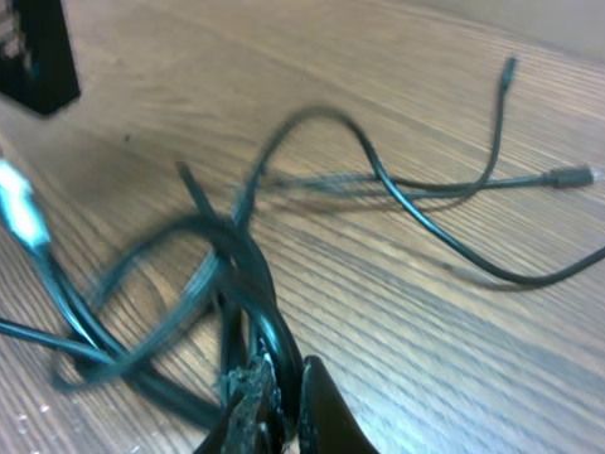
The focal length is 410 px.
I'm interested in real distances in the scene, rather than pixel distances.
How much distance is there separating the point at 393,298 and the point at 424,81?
8.04 inches

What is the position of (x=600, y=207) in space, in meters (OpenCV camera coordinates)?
(0.188, -0.012, 0.259)

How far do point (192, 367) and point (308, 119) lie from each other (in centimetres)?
20.1

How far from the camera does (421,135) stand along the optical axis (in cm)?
30.4

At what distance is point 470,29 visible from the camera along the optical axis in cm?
38.7

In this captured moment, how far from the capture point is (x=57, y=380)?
21.1cm

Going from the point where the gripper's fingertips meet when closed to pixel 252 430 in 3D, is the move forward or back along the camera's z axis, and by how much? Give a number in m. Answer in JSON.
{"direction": "back", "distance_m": 0.035}

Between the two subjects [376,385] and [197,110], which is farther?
[197,110]

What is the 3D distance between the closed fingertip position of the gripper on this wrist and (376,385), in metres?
0.122

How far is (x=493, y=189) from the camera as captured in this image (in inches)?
10.67

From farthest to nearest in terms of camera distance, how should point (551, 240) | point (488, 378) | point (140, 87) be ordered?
1. point (140, 87)
2. point (551, 240)
3. point (488, 378)

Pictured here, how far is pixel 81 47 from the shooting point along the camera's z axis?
405 mm

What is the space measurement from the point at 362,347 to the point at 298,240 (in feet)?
0.250

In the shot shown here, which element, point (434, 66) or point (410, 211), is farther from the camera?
point (434, 66)

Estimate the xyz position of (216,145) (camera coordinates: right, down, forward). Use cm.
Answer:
(-6.5, -6.1, 30.9)

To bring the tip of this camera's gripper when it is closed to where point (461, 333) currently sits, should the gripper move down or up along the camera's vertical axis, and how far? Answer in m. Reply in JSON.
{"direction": "down", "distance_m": 0.021}

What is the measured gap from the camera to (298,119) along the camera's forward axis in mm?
322

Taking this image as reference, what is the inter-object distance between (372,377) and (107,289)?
159 millimetres

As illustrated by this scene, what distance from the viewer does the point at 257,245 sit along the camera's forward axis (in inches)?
9.98

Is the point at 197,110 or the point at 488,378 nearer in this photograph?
the point at 488,378

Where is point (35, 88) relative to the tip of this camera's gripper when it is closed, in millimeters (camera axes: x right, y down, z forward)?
(-76, -74, 22)

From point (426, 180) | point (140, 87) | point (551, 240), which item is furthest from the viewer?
point (140, 87)

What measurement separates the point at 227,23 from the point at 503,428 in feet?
1.357

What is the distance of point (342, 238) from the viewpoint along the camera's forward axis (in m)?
0.254

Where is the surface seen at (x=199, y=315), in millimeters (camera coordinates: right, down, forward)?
(-57, 49, 228)

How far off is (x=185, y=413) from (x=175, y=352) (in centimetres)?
3.2

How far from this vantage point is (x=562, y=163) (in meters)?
0.283
